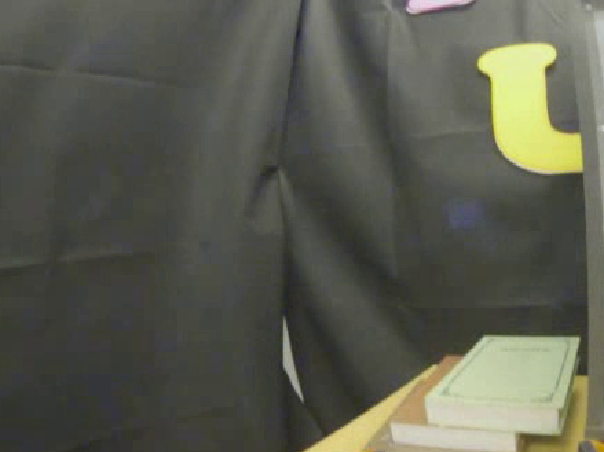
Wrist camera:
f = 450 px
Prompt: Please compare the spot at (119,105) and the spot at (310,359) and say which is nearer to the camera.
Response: That would be the spot at (119,105).

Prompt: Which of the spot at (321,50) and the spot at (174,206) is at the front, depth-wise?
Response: Pretty sure it's the spot at (174,206).

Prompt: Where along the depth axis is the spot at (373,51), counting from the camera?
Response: Depth: 1.010 metres.

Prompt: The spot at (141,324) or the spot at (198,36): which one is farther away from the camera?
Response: It's the spot at (198,36).

